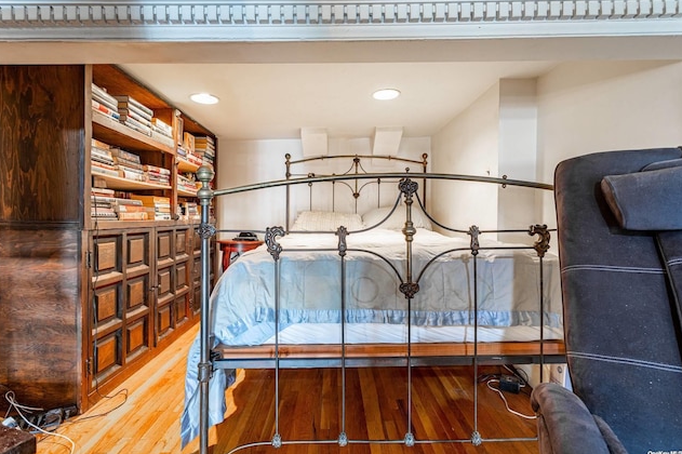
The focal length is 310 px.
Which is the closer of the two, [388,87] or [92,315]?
[92,315]

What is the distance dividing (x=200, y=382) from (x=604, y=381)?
3.86 ft

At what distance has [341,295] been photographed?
1190mm

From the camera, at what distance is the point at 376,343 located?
124 centimetres

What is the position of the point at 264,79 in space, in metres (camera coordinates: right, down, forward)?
(-0.51, -0.99, 2.11)

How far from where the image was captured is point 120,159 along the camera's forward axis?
6.78ft

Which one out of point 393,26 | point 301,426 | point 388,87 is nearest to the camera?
point 393,26

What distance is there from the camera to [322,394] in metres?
1.81

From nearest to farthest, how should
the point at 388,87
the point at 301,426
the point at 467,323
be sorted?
the point at 467,323, the point at 301,426, the point at 388,87

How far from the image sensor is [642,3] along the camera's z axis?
98 cm

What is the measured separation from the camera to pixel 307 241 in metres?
1.98

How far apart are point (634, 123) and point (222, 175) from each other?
11.7 feet

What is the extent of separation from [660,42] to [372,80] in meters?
1.41

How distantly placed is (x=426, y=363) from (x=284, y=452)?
2.43ft

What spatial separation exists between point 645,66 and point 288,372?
2.43m

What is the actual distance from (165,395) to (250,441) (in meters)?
0.70

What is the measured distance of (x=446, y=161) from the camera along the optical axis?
3.09 m

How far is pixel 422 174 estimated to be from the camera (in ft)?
3.97

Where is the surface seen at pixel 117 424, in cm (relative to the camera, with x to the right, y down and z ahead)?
(-110, 97, 154)

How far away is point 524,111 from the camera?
2.08 meters

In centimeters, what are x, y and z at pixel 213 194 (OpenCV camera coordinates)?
(-47, -12, 115)

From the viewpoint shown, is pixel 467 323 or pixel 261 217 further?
pixel 261 217

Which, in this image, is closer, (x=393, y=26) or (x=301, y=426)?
(x=393, y=26)
